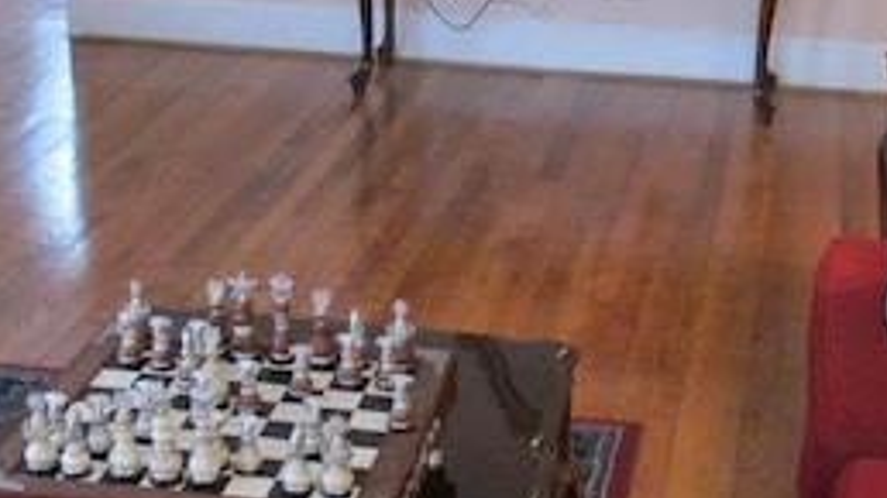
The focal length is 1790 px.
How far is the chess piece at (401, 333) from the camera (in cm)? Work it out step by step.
Edges: (404, 298), (393, 367)
Real span ≈ 9.3 cm
Span in pixels = √((404 - 393)² + (367 - 298)²) = 70 px
Depth = focal length · real span / span in pixels = 1790 · 9.3 / 70 = 237.8 cm
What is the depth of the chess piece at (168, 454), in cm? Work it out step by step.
Edges: (167, 416), (164, 486)
Real span ≈ 8.0 cm
Span in pixels = √((167 - 164)² + (486 - 416)²) = 70 px
Depth = focal length · real span / span in pixels = 1790 · 8.0 / 70 = 204.6 cm
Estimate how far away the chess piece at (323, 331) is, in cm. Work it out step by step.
Edges: (319, 287), (325, 365)
Real span ≈ 10.4 cm
Span in pixels = √((325 - 319)² + (365 - 287)²) = 78 px
Depth = focal length · real span / span in pixels = 1790 · 10.4 / 78 = 238.7 cm
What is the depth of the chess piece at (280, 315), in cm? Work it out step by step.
Edges: (281, 274), (281, 357)
Real span ≈ 11.3 cm
Span in pixels = 357 - 274 = 83 px
Depth = focal length · real span / span in pixels = 1790 · 11.3 / 83 = 243.7 cm
